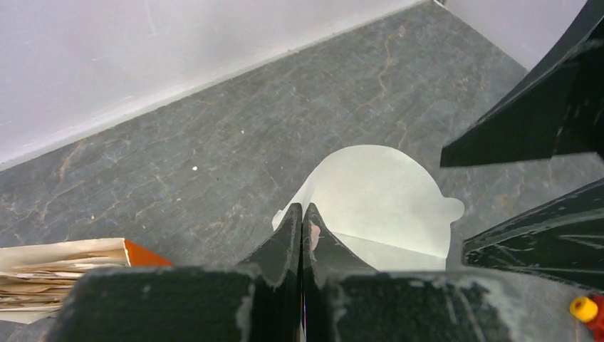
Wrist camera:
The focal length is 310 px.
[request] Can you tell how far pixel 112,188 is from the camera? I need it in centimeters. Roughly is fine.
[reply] 47
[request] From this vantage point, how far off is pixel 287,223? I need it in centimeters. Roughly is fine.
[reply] 12
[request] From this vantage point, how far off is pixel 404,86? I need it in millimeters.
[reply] 571
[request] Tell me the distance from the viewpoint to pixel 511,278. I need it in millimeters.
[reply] 406
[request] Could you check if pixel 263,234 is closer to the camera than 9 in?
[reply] No.
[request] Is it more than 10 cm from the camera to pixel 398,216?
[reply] Yes.
